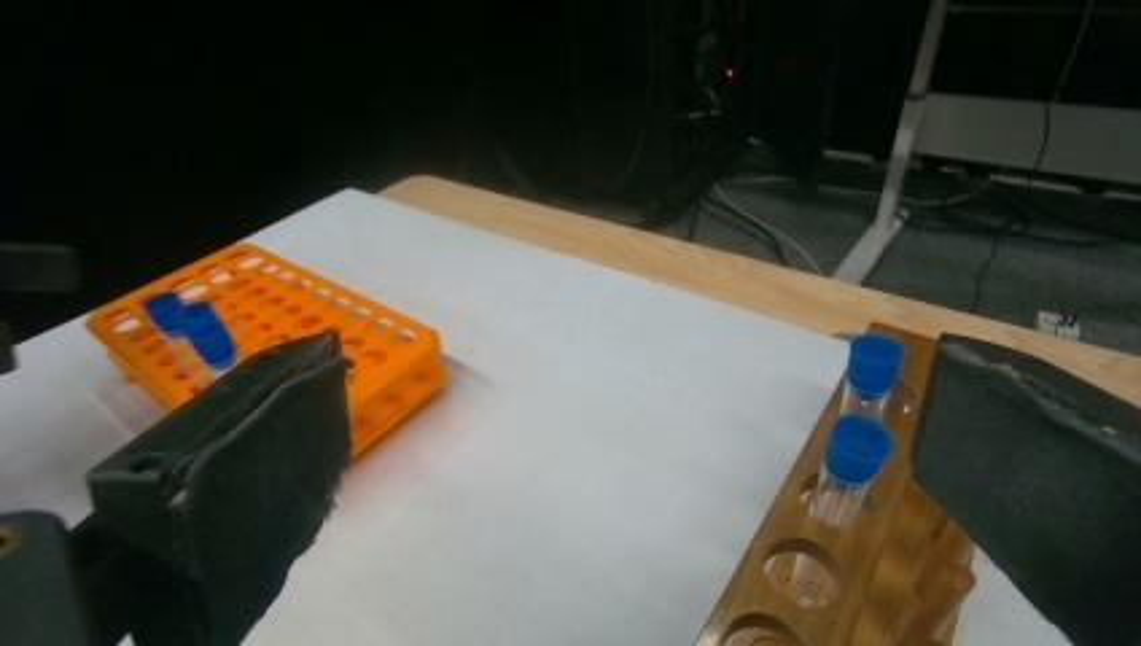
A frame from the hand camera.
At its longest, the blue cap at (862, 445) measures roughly 0.8 in.
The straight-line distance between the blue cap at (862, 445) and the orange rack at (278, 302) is 14.8 in.
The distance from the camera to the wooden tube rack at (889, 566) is 7.0 in.
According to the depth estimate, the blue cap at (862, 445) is 6.5 in from the camera.
